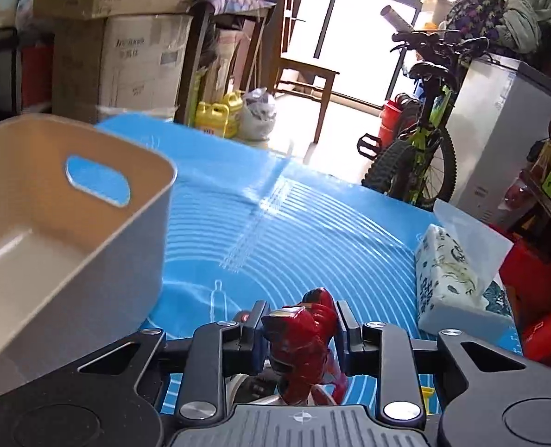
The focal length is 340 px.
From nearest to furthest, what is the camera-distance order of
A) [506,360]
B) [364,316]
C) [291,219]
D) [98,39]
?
[506,360] < [364,316] < [291,219] < [98,39]

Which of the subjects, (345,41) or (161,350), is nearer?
(161,350)

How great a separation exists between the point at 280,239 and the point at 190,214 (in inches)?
4.17

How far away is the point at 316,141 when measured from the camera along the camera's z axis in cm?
194.7

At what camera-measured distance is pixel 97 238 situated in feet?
0.946

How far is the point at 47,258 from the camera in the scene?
0.276 metres

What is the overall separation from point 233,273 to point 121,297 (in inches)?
5.69

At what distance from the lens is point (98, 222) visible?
28.2cm

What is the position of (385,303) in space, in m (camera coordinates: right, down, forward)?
(0.110, 0.081, 0.333)

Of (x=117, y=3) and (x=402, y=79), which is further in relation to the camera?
(x=402, y=79)

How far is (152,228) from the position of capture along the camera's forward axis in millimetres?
203

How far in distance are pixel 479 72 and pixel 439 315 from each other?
5.281 feet

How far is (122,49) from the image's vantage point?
799mm

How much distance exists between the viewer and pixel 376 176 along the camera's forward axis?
0.603 m

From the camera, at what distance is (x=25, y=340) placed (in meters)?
0.107

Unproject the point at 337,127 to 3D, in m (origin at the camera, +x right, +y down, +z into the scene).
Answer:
(0.430, -0.682, 2.353)

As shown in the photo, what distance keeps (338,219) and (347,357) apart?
0.361 meters
